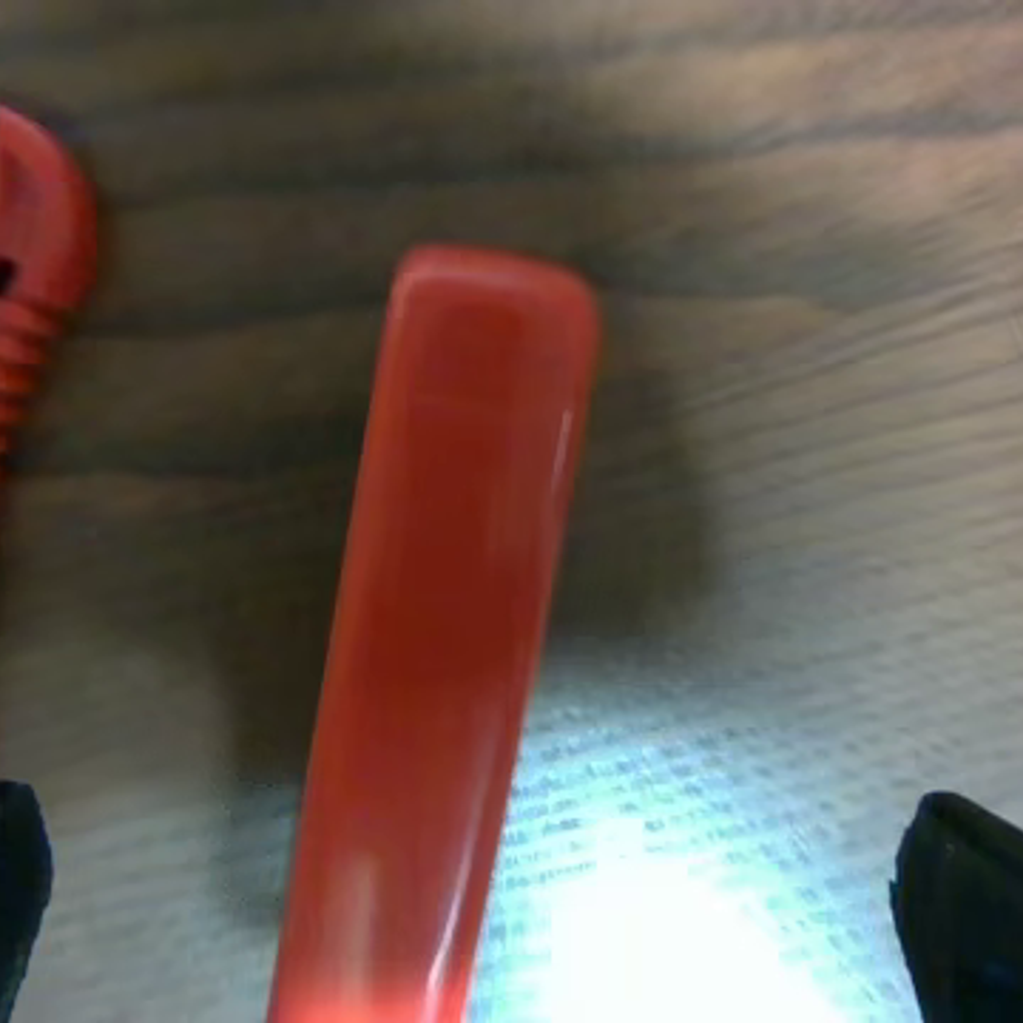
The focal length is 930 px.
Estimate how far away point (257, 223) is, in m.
0.121
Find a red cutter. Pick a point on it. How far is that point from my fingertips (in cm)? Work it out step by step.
Where the fingertips would meet: pixel (459, 840), depth ~ 9.5 cm
Red cutter: pixel (490, 353), depth ~ 8.3 cm
Forward = object depth - fingertip depth = 8.3 - 9.5 = -1.2 cm
Right of the fingertips ~ 0.3 cm
Down from the fingertips ~ -4.8 cm
Distance = sqrt(forward**2 + right**2 + down**2) = sqrt((-1.2)**2 + 0.3**2 + (-4.8)**2) = 5.0 cm
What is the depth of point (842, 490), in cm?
12.9
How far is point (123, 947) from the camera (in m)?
0.128
